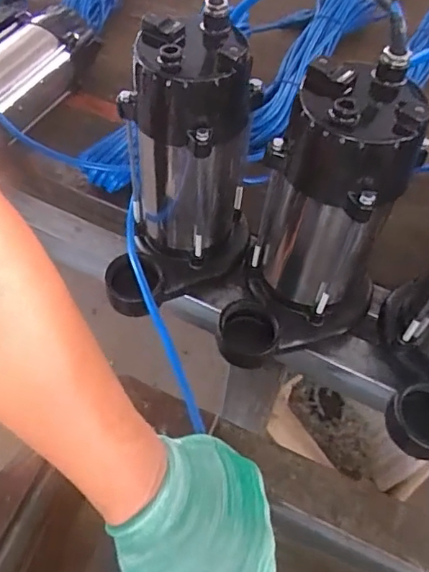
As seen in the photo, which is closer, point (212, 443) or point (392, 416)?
point (212, 443)

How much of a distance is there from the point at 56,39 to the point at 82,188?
0.191 meters

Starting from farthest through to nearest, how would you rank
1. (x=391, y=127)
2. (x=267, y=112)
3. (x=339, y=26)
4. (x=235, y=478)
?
(x=339, y=26), (x=267, y=112), (x=235, y=478), (x=391, y=127)

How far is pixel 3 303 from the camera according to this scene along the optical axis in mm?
246

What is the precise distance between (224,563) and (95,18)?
72.3cm

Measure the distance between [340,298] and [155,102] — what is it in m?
0.237

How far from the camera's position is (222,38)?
38.0 cm

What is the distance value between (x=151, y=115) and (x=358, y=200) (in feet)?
0.537

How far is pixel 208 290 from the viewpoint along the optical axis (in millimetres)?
527

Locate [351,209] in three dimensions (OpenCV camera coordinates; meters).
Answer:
(0.092, -0.053, 0.362)

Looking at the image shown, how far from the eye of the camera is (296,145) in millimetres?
366

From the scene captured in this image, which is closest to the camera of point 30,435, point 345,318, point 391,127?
point 30,435

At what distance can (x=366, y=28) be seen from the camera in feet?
2.348

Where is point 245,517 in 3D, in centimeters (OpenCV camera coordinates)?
(1.9, 14.7, 35.8)

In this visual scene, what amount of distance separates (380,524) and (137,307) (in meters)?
0.259

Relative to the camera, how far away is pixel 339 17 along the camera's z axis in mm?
718

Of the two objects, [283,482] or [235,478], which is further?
[283,482]

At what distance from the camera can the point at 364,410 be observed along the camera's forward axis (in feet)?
3.998

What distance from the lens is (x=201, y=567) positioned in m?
0.341

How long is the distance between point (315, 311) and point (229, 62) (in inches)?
8.89

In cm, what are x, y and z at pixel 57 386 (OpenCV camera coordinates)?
(-8.3, 5.2, 28.2)

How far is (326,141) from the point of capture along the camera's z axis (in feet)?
1.107

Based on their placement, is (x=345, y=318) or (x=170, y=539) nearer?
(x=170, y=539)
